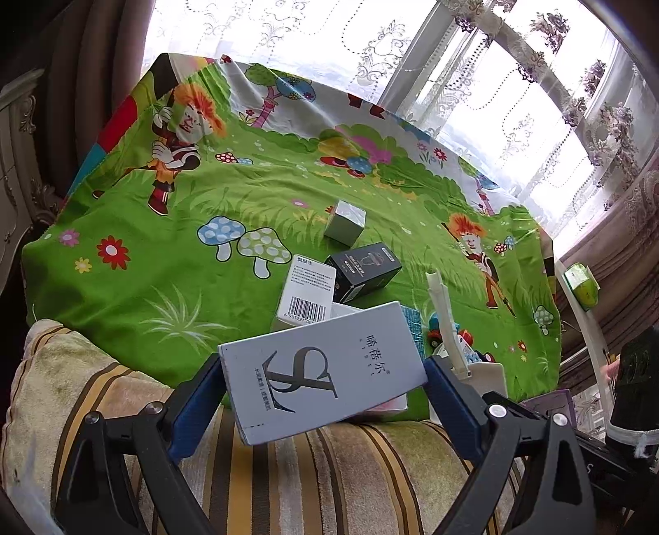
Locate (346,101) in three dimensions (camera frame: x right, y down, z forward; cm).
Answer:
(4.9, -42.5, 47.8)

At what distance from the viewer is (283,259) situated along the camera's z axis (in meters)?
0.262

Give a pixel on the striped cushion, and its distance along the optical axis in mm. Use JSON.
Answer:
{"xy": [350, 473], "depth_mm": 106}

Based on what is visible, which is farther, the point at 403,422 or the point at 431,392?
the point at 403,422

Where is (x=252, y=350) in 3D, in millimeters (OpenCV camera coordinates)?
(-28, 25, 93)

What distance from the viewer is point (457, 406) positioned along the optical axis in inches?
2.90

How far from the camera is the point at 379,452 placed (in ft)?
0.416

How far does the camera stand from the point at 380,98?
517mm

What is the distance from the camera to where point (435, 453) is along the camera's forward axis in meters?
0.133

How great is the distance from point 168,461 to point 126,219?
8.90 inches

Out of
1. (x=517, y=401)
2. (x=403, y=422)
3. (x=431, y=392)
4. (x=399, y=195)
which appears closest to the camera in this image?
(x=431, y=392)

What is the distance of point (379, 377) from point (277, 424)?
0.044 meters

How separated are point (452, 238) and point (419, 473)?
1.519ft

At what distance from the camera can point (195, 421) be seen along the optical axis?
0.235 ft

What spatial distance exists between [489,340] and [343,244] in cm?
26.4

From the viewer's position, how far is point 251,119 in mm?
393

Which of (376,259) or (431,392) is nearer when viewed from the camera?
(431,392)

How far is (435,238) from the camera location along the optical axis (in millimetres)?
438
